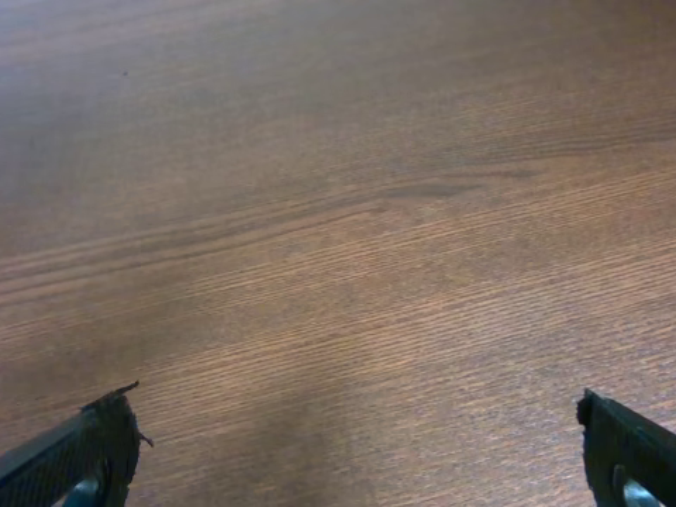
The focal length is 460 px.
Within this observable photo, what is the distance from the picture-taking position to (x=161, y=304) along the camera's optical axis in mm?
251

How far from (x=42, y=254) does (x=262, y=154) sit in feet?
0.481

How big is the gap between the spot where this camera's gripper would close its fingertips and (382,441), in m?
0.114

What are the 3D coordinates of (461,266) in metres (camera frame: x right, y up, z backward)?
(0.067, -0.007, -0.244)

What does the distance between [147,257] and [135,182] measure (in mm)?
67

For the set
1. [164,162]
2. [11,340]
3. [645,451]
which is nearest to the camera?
[645,451]

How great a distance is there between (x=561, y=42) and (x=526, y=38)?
0.028 metres

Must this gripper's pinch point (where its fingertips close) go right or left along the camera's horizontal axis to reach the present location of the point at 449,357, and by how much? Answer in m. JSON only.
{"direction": "right", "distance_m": 0.049}

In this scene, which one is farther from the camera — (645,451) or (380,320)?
(380,320)

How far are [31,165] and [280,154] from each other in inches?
7.08

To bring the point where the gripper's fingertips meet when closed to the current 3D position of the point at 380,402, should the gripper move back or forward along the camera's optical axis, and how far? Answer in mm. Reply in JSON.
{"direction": "forward", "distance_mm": 113}

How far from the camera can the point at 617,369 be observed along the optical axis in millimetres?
203

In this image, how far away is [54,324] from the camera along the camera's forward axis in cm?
25.2

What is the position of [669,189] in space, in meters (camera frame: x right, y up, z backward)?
(0.198, 0.038, -0.260)

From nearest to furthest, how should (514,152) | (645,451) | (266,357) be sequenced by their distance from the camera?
(645,451) → (266,357) → (514,152)

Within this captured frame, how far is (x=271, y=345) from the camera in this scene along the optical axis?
230 millimetres

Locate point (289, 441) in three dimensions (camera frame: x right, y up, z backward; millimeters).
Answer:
(-21, -83, -202)

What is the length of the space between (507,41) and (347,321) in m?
0.282

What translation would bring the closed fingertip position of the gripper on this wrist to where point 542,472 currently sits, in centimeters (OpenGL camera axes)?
(7.9, -5.6, -8.8)

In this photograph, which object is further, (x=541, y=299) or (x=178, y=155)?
(x=178, y=155)

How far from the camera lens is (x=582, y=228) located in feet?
0.822

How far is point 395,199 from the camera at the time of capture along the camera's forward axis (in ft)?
0.913

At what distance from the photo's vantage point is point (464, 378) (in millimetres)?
209

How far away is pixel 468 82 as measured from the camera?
0.338m

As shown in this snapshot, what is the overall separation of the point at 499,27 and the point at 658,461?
39.4cm

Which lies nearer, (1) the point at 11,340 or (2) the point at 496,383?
(2) the point at 496,383

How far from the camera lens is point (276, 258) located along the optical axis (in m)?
0.261
